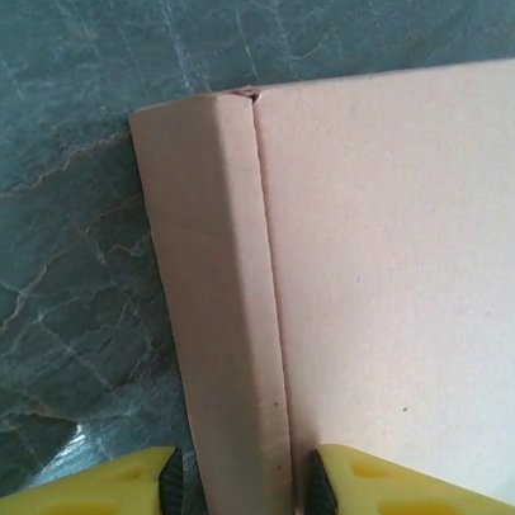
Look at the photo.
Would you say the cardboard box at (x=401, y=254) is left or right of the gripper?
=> Right.
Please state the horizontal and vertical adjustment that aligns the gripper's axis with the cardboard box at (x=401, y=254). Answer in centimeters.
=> Right: 3.2 centimeters; up: 3.4 centimeters.
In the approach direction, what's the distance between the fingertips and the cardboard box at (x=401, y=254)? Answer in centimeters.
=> 2.4 centimeters.
